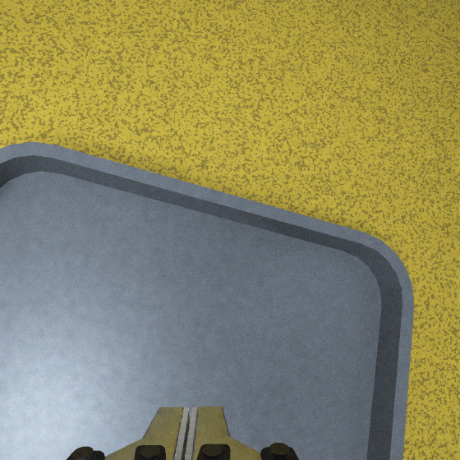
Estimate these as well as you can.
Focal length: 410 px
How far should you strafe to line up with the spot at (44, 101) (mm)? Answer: Left 100 millimeters.
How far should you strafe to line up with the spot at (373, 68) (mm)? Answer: Right 124 millimeters.
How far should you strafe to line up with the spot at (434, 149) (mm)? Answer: Right 167 millimeters.
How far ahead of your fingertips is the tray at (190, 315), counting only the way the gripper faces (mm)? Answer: About 118 millimeters.
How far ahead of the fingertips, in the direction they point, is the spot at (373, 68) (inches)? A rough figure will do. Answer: About 8 inches.
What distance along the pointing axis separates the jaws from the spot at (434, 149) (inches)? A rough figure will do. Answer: About 8 inches.
